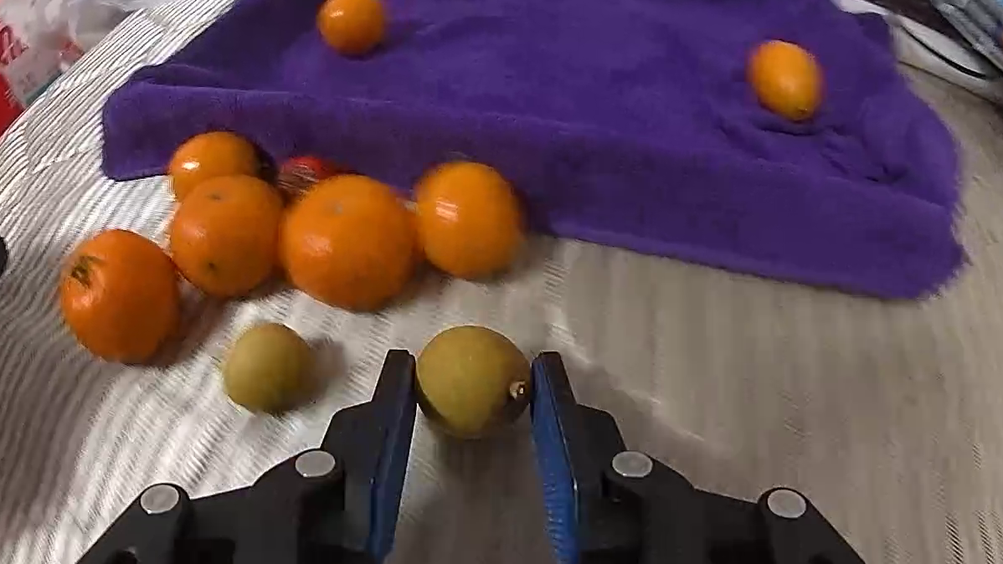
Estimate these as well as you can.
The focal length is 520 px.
1. To crop away whatever lies beyond the small orange fruit seen at (223, 231), on the side opposite the small yellow-green fruit seen at (470, 371), which edge of the image would you trim, right or left?
[A] right
[B] left
[B] left
2. Does nudging the small orange fruit seen at (223, 231) on its left side, as the camera sees it, move it closer or farther, relative to the small yellow-green fruit seen at (470, 371)?
[A] closer
[B] farther
[A] closer
3. If the camera were level and pointing due south, would the oval orange fruit seen at (348, 238) be toward the west or east?
[A] west
[B] east
[B] east
